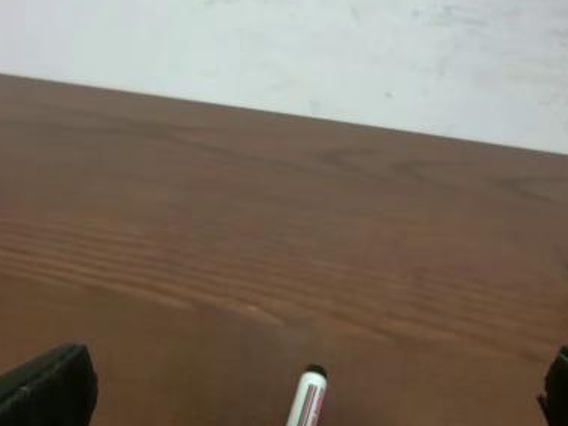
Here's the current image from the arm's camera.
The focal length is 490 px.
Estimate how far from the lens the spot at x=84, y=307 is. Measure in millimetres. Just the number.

331

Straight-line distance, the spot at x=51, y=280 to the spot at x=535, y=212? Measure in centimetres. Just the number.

43.5

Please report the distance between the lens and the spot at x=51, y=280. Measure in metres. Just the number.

0.351

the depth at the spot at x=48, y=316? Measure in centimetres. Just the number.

32.3

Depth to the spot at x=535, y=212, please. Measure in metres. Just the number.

0.469

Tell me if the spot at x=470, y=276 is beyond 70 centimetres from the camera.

No.

